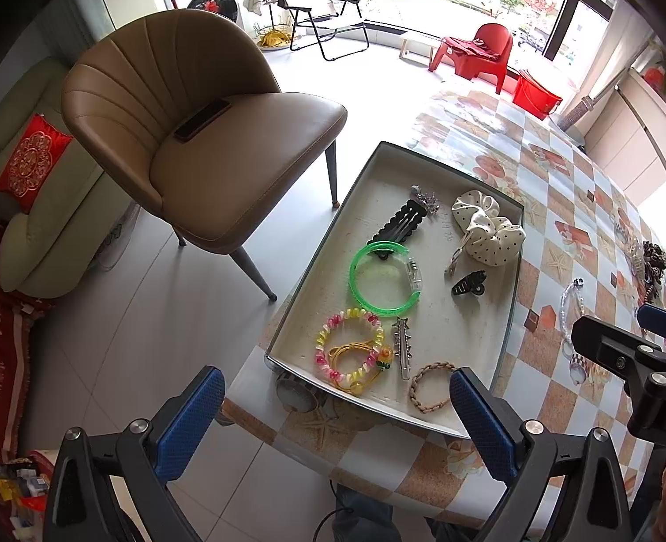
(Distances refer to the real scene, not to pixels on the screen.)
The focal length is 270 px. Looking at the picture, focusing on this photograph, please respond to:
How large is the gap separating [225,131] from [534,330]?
0.722 m

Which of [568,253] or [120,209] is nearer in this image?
[568,253]

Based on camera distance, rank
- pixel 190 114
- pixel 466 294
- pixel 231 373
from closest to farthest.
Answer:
1. pixel 466 294
2. pixel 190 114
3. pixel 231 373

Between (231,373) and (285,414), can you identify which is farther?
(231,373)

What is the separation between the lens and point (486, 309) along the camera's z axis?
0.271 metres

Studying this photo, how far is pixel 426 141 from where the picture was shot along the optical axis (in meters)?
0.373

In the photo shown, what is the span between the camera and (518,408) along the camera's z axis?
228mm

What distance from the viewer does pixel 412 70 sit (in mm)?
1444

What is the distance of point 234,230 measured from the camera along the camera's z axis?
1.567 ft

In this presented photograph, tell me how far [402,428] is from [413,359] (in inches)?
2.78

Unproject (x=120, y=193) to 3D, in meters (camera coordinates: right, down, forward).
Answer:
(-0.919, -0.354, 0.879)

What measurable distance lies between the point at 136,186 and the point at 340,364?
0.529 meters

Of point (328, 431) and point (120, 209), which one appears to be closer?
point (328, 431)

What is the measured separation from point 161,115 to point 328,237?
27.17 inches

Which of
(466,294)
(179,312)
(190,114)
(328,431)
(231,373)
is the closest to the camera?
(328,431)

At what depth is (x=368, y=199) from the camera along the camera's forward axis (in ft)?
1.064

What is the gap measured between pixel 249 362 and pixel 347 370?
0.325 feet

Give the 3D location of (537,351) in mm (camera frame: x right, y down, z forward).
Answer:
(249, 93, 252)

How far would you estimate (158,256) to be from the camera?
0.958 metres

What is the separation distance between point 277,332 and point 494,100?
612 mm

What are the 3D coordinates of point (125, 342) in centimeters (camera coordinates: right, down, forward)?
(-83.1, 26.5, 82.6)

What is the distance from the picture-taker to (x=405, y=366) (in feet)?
0.802

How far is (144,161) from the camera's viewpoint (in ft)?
1.729
